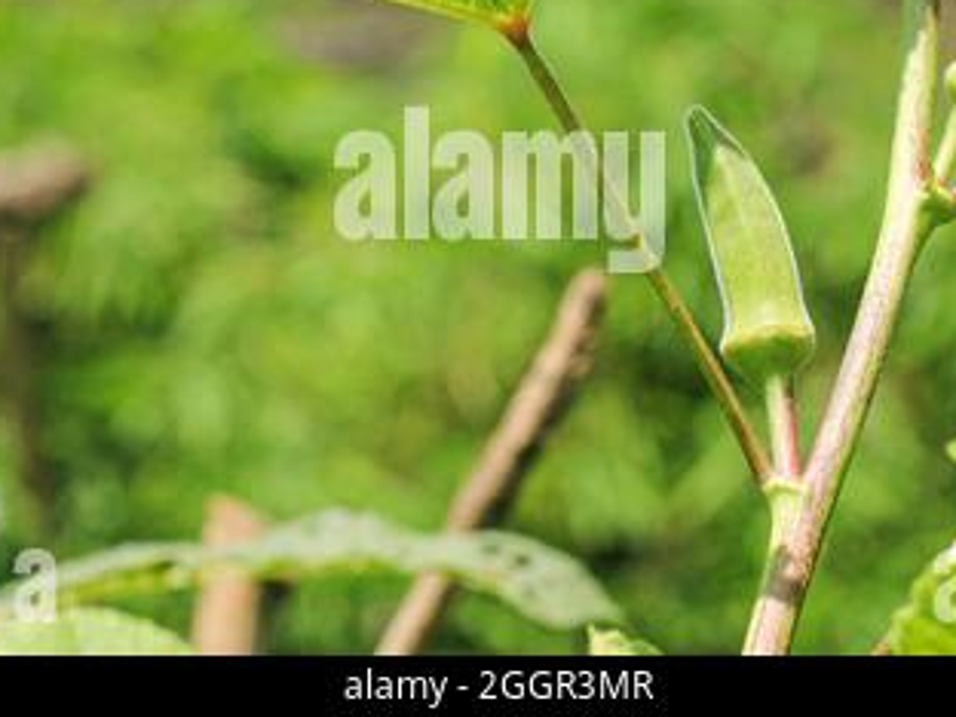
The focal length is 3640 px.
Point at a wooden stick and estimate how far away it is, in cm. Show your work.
Location: (510, 451)
Endpoints: (396, 654), (605, 277)
Size in the image = √((605 - 396)² + (654 - 277)²) = 431 px
Physical size ≈ 19.1 cm
Distance = focal length × physical size / size in the image = 3640 × 19.1 / 431 = 161.3 cm
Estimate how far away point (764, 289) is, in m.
1.171
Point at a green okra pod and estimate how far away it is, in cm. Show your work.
Location: (749, 258)
Endpoints: (703, 108), (782, 381)
Size in the image = √((782 - 703)² + (381 - 108)²) = 284 px
Physical size ≈ 9.2 cm
Distance = focal length × physical size / size in the image = 3640 × 9.2 / 284 = 117.9 cm
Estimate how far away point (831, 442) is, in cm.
113.0
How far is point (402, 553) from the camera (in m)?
1.558
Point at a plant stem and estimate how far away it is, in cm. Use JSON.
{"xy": [868, 314], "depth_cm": 113.8}
